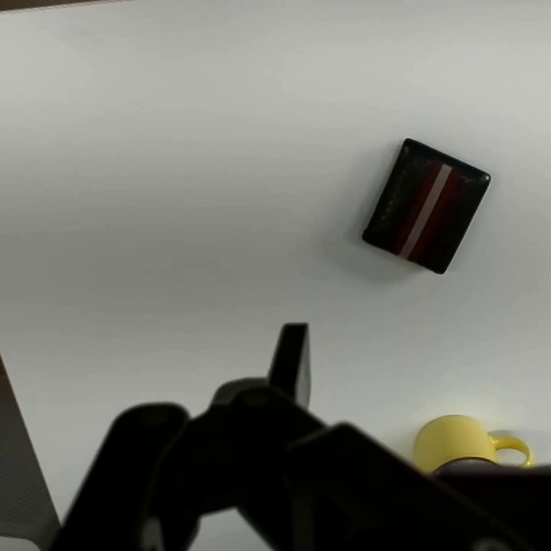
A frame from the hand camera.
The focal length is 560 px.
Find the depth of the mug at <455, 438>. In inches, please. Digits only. 23.2
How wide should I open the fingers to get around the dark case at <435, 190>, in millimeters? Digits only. 86
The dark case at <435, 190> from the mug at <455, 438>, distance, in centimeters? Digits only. 26.2
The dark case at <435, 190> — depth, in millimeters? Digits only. 520
